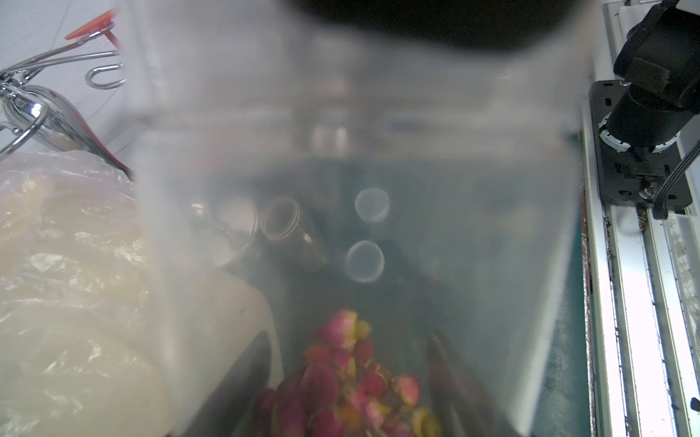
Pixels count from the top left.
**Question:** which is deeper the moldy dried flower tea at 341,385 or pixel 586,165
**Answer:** pixel 586,165

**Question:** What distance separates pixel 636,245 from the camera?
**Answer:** 263mm

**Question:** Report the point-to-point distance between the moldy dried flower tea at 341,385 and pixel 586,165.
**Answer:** 415mm

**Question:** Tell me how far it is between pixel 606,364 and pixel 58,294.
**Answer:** 401mm

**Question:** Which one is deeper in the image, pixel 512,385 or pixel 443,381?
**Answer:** pixel 512,385

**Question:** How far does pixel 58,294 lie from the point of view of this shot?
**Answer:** 108mm

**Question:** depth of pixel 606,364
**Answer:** 228mm

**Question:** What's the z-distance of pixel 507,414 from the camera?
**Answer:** 235mm

